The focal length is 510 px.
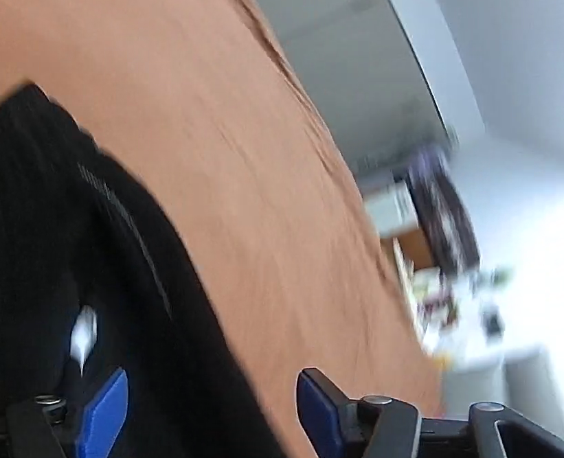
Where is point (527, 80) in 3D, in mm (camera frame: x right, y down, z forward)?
(1507, -911, 2784)

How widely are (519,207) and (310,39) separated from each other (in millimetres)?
1592

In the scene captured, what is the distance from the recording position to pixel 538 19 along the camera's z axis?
237.7 cm

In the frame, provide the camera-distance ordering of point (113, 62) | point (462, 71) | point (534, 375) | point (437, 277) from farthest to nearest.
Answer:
point (462, 71), point (437, 277), point (534, 375), point (113, 62)

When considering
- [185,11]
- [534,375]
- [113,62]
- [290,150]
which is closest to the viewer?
[113,62]

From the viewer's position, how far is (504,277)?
2.277 metres

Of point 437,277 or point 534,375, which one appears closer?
point 534,375

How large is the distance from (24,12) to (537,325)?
217.5cm

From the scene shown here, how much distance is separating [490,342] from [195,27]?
1.868 m

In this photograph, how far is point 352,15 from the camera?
300.6cm

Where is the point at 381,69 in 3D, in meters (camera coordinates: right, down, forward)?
(0.656, -1.030, 3.162)

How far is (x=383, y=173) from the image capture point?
9.922 feet

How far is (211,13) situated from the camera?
68.6 cm

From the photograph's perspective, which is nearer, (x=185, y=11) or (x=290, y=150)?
(x=185, y=11)

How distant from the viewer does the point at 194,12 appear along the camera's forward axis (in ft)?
2.040

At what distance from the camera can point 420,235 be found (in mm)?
2262

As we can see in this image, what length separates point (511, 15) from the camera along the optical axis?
2549 mm

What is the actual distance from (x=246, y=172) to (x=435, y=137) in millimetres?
2921

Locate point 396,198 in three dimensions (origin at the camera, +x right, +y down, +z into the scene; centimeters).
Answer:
(55.7, -15.0, 246.0)

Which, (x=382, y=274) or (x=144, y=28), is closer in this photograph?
(x=144, y=28)

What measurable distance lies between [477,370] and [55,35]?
182.4cm

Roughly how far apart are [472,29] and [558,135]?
2.766ft

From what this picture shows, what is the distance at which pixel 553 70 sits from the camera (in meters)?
2.522
